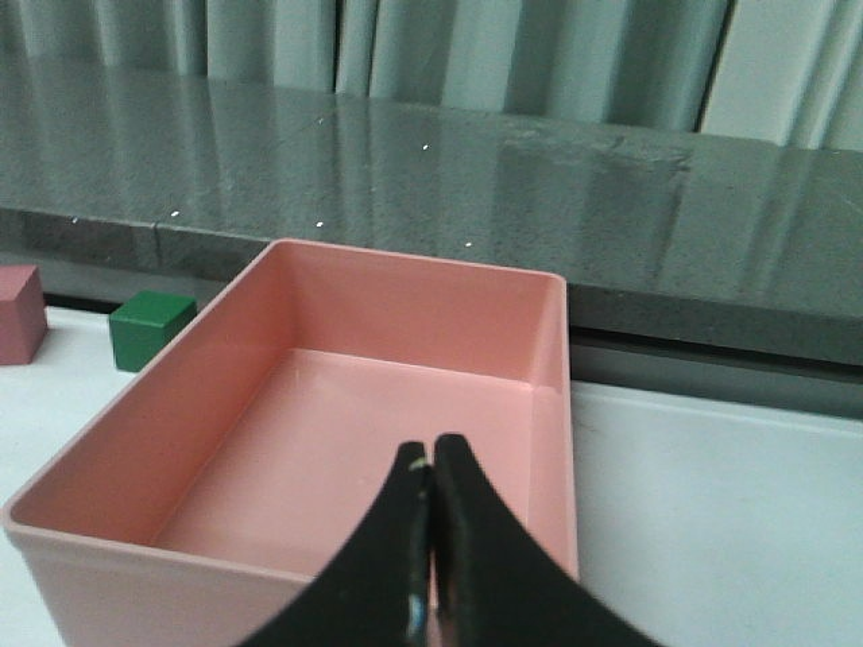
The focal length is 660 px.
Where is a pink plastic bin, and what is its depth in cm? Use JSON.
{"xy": [217, 484], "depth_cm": 43.3}
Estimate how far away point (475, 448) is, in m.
0.48
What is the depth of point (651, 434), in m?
0.52
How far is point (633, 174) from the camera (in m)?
0.83
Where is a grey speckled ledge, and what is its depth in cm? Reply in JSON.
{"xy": [699, 239], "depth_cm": 64.3}
